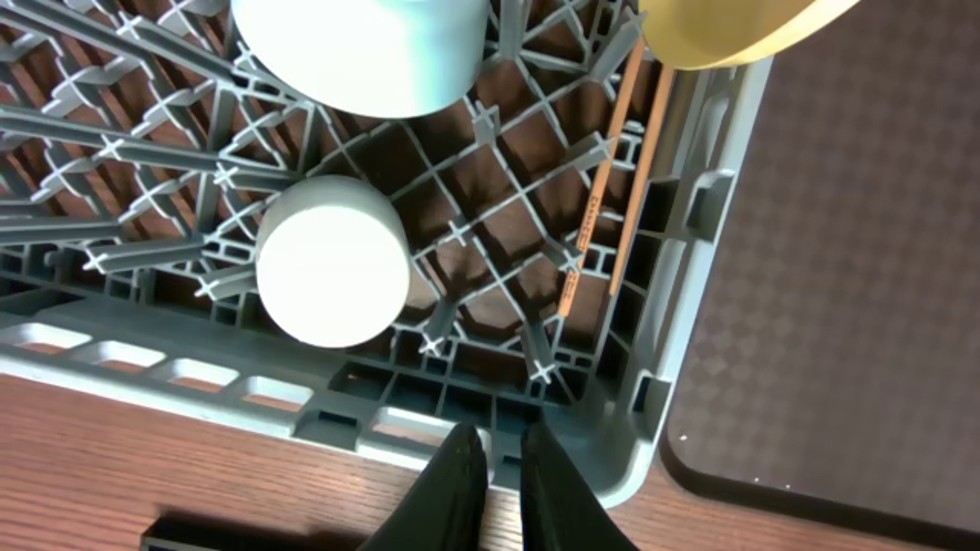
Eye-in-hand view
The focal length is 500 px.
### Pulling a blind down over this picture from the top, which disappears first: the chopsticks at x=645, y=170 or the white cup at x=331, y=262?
The chopsticks

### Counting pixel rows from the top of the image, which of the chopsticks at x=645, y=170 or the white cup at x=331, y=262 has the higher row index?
The white cup

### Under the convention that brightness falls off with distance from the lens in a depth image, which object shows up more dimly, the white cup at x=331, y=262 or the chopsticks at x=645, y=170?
The chopsticks

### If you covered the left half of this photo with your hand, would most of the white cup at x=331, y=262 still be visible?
No

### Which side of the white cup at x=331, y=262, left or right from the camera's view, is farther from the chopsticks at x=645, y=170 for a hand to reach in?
Left

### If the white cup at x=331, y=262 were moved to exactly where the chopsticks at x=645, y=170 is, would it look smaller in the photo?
Yes

